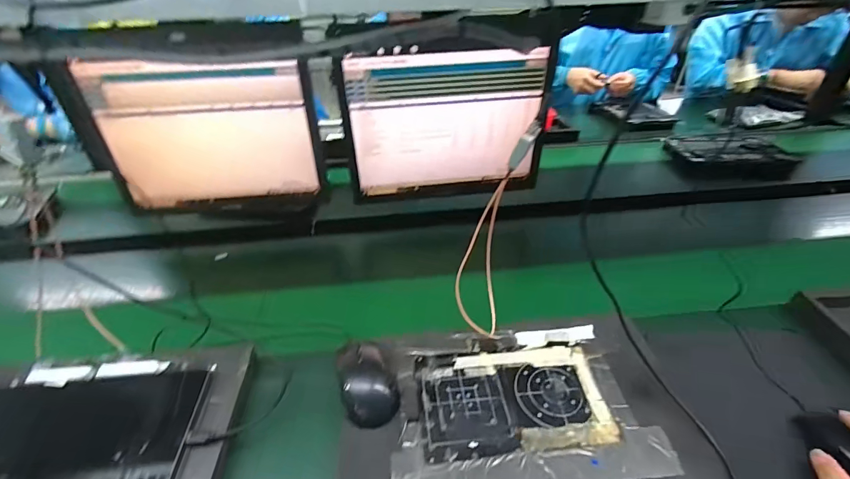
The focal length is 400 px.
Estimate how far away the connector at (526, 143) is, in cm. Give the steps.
Edges: (541, 122), (508, 169)
True span ≈ 6.3 cm
Span in the image = sqrt((541 - 508)^2 + (169 - 122)^2) = 57 px
Distance from the camera = focal length * true span / span in the image = 400 * 6.3 / 57 = 44.2 cm
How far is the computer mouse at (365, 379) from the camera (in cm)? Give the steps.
Edges: (367, 341), (367, 429)
True span ≈ 10.4 cm
Span in the image = 429 - 341 = 88 px
Distance from the camera = focal length * true span / span in the image = 400 * 10.4 / 88 = 47.3 cm
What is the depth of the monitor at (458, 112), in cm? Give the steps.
Edges: (334, 69), (554, 69)
True span ≈ 39.6 cm
Span in the image = 554 - 334 = 220 px
Distance from the camera = focal length * true span / span in the image = 400 * 39.6 / 220 = 72.0 cm
